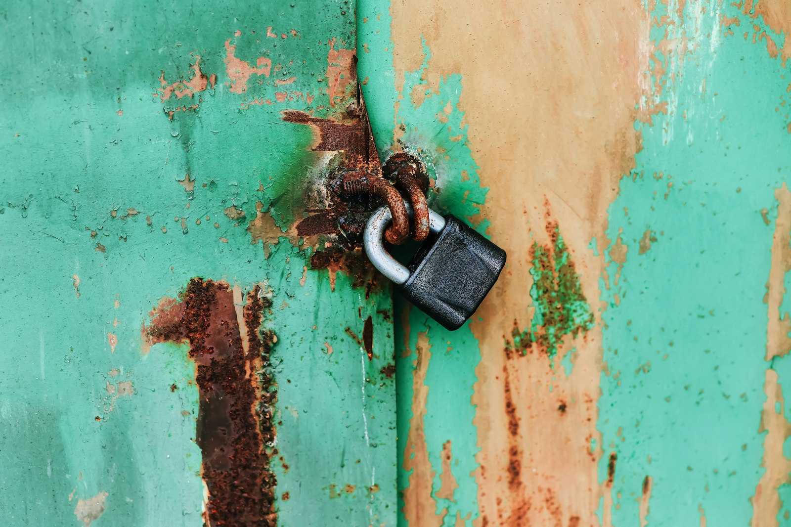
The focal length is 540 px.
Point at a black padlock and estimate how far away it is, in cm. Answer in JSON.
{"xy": [440, 267], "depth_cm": 27.9}
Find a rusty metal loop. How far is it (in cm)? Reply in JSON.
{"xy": [411, 188], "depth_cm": 28.1}
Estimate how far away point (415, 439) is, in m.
0.327
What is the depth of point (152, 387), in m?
0.303
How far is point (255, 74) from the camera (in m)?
0.288
